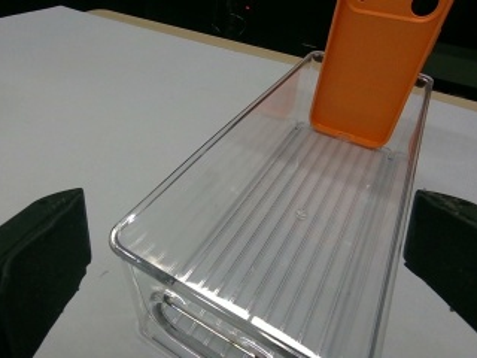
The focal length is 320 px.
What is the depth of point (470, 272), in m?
0.070
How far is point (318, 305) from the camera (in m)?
0.180
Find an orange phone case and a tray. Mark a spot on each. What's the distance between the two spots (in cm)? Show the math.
Orange phone case: at (380, 41), depth ≈ 25.2 cm
Tray: at (258, 242), depth ≈ 21.3 cm
Offset across the image ≈ 18.1 cm
Depth offset = 25.2 - 21.3 = 3.9 cm
Total distance = √(offset across the image² + depth offset²) = √(18.1² + 3.9²) = 18.5 cm
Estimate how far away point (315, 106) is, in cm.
30.9
